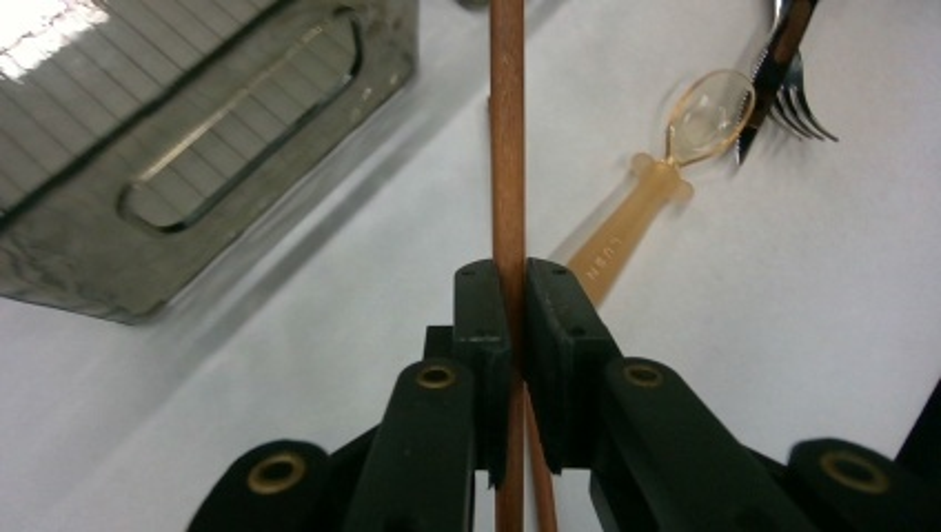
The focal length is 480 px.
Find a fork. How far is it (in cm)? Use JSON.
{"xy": [793, 114], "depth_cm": 21.1}
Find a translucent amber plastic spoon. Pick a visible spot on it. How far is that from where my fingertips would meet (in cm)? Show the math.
Where the fingertips would meet: at (511, 298), depth ~ 11.4 cm
Translucent amber plastic spoon: at (711, 114), depth ~ 21.1 cm
Ahead = object depth - fingertip depth = 21.1 - 11.4 = 9.7 cm
Right of the fingertips ~ 9.6 cm
Down from the fingertips ~ -7.5 cm
Distance = sqrt(ahead**2 + right**2 + down**2) = sqrt(9.7**2 + 9.6**2 + (-7.5)**2) = 15.6 cm
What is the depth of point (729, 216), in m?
0.198
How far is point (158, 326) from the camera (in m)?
0.167
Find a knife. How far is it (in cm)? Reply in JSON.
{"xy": [775, 56], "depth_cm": 21.0}
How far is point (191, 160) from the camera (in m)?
0.128
